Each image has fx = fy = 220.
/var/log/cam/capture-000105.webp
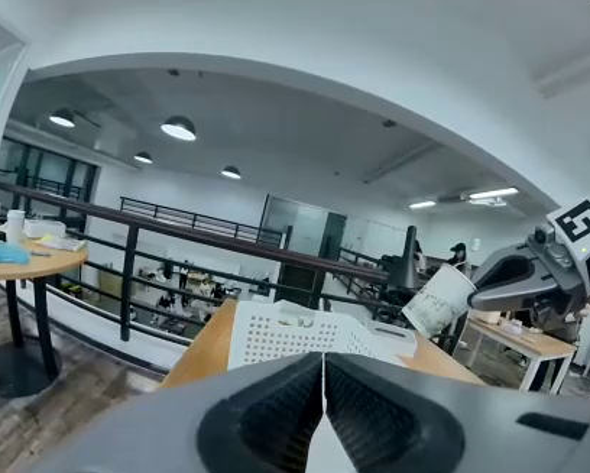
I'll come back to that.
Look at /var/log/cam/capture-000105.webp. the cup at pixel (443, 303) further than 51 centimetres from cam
No

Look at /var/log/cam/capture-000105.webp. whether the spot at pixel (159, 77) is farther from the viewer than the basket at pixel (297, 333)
Yes

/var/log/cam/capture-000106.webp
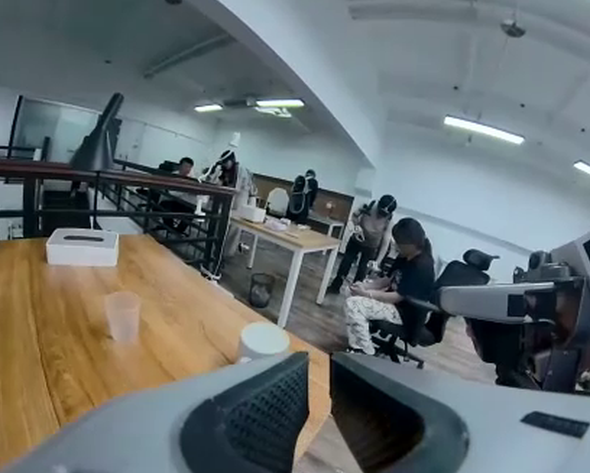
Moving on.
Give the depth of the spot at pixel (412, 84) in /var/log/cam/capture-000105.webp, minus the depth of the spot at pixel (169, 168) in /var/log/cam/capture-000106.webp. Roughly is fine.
-184 centimetres

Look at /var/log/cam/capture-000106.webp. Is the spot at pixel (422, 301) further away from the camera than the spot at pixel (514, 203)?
No

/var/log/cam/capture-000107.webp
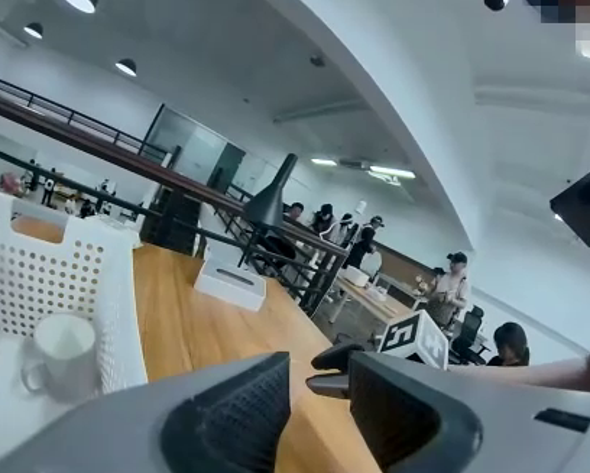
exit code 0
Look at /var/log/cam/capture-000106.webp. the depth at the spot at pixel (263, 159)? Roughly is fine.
545 centimetres

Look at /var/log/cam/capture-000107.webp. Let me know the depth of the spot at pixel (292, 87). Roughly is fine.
401 centimetres

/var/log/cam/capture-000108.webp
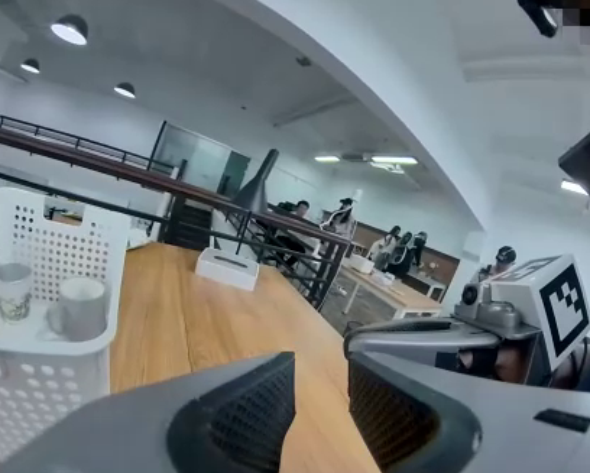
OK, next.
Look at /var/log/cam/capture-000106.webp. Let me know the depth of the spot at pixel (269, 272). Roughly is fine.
288 centimetres

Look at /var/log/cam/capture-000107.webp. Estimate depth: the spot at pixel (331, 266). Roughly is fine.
177 centimetres

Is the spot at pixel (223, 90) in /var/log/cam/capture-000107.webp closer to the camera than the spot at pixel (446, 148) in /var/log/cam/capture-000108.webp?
No

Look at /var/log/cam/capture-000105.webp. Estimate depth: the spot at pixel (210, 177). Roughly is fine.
624 centimetres

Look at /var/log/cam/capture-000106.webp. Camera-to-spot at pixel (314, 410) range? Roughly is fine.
31 centimetres

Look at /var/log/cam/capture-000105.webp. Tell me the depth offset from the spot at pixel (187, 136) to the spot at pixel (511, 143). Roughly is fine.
-159 centimetres

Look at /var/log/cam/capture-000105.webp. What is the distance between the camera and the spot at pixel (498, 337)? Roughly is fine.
116 centimetres

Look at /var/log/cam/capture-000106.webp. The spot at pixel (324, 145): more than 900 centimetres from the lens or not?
No

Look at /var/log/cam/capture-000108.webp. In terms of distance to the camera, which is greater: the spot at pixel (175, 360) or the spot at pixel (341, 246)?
The spot at pixel (341, 246)

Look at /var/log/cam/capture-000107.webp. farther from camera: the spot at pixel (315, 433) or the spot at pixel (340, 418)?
The spot at pixel (340, 418)

